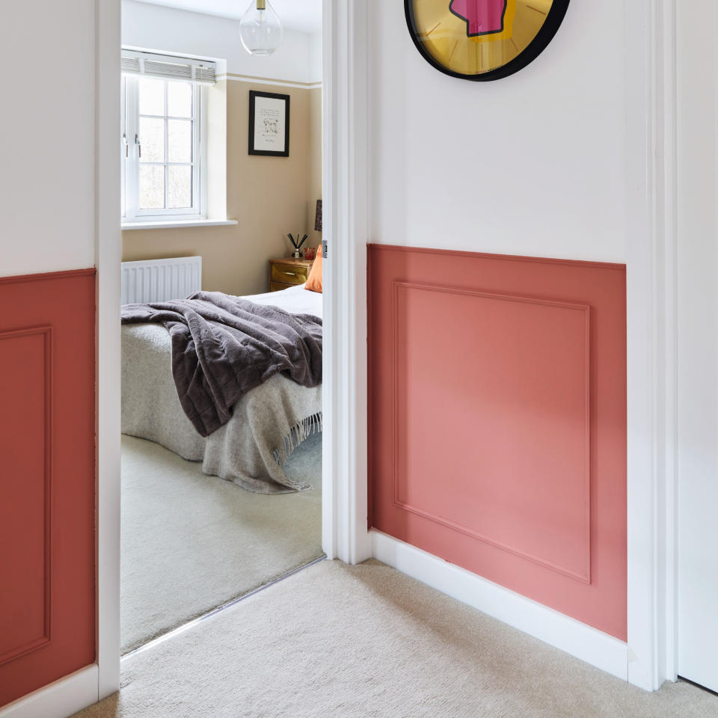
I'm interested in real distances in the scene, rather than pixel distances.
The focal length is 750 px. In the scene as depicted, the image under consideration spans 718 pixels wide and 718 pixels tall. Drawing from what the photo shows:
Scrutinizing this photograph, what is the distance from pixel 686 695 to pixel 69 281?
1711 mm

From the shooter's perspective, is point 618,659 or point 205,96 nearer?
point 618,659

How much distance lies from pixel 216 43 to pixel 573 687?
514 cm

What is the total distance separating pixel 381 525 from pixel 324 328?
0.67m

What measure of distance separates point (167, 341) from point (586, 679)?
2.40 m

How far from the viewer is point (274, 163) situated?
19.8 ft

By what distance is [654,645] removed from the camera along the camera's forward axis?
1.79m

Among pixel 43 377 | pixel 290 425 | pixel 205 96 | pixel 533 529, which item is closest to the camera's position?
pixel 43 377

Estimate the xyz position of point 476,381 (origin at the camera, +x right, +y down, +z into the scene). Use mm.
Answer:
(333, 65, 2111)

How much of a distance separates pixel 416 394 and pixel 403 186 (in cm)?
63

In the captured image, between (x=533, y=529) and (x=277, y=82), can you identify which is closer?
(x=533, y=529)

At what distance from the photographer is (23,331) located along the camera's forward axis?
154 cm

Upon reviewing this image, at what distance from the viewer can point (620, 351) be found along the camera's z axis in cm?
179

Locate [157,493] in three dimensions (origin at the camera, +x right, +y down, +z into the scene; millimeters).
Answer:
(-820, 549, 3037)

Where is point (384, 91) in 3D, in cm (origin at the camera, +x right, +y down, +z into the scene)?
(7, -80, 223)

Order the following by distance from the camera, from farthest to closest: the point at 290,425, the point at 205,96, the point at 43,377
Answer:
the point at 205,96, the point at 290,425, the point at 43,377

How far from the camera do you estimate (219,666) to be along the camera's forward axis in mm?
1900

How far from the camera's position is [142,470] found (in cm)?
328

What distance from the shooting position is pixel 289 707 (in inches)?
68.6

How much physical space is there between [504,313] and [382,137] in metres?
0.68

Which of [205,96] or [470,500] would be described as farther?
[205,96]

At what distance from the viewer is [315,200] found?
627 centimetres

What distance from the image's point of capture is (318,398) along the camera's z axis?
3330mm
